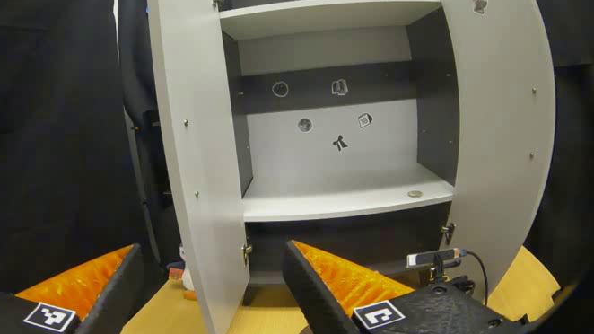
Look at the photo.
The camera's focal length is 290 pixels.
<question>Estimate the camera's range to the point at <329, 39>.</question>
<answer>30 in</answer>
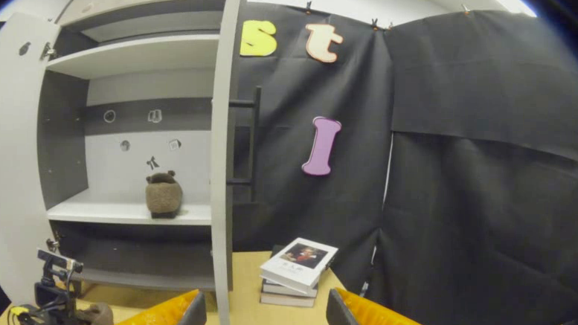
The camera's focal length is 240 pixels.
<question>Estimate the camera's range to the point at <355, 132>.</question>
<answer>42 in</answer>
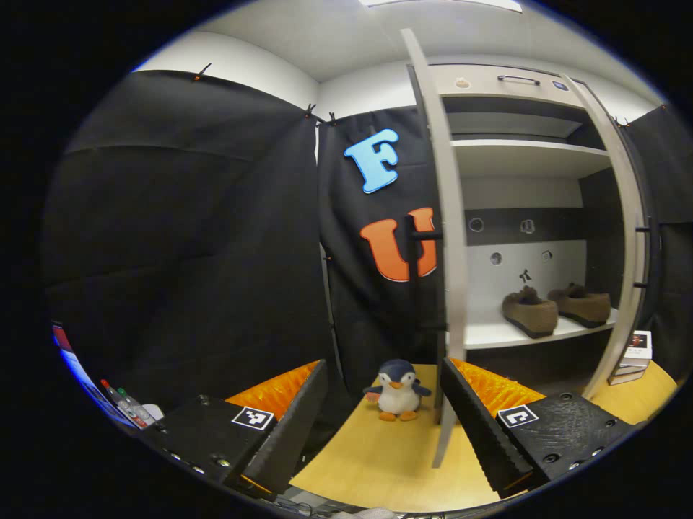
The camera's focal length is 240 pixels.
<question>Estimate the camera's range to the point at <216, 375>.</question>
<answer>26 in</answer>
